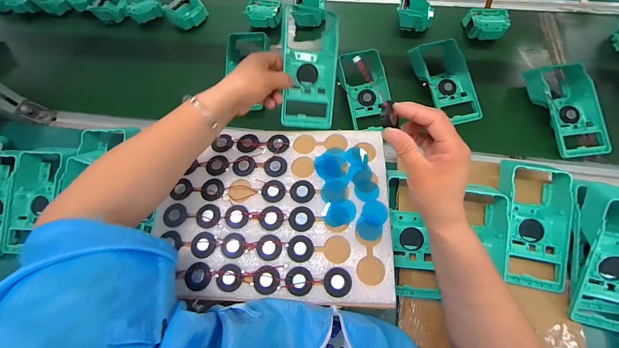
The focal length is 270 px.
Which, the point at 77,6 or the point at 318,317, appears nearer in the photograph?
the point at 318,317

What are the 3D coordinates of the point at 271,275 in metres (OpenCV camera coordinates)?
(-0.048, 0.129, 0.347)

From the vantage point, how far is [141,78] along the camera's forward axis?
81.8 cm

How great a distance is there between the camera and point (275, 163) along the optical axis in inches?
16.08

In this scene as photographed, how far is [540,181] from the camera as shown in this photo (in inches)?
18.06

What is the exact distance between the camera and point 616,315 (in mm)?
376

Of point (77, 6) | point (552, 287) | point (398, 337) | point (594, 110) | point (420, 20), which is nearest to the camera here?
point (398, 337)

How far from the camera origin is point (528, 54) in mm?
631

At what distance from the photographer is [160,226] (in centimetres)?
38.7

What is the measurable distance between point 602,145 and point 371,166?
43.4 centimetres

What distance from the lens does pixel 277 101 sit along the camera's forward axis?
40.1 centimetres

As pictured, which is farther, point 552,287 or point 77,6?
point 77,6

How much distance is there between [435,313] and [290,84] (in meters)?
0.39

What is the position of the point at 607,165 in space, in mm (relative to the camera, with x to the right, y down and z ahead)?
(527, -16, 482)

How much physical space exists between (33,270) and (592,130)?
0.79 metres

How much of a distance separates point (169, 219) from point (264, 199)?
5.43 inches

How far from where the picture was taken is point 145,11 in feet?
2.25

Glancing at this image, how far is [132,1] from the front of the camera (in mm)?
692

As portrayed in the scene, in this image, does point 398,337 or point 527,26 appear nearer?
point 398,337

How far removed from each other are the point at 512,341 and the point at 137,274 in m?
0.39

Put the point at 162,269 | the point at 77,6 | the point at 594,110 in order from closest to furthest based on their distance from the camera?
the point at 162,269
the point at 594,110
the point at 77,6

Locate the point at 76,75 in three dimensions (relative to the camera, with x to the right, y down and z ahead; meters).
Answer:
(-0.670, -0.285, 0.784)

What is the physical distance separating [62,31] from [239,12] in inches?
20.00
